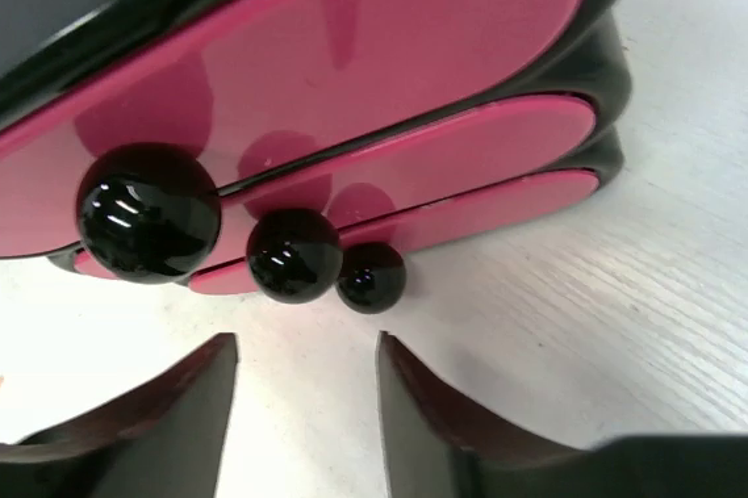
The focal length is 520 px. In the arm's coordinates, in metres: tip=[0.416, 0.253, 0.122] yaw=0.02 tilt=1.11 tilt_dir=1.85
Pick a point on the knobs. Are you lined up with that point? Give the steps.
Knobs: pixel (292, 254)
Going straight down, the gripper lands at: (415, 357)
Error right in the picture ≈ -0.001 m
Error up in the picture ≈ 0.027 m
Picture right, in the arm's axes = (cos(yaw), sin(yaw)) = (cos(0.02), sin(0.02)) = (1.000, 0.020)
Picture up, in the arm's axes = (-sin(yaw), cos(yaw)) = (-0.020, 1.000)
Move = error right × picture right + error up × picture up = -0.001 × (1.000, 0.020) + 0.027 × (-0.020, 1.000) = (-0.002, 0.027) m
Target = tip + move = (0.416, 0.253) + (-0.002, 0.027) = (0.414, 0.280) m
Length of the move = √((-0.002)² + 0.027²) = 0.027 m
Lined up (within 0.02 m)? 0.027 ≥ 0.02, so no
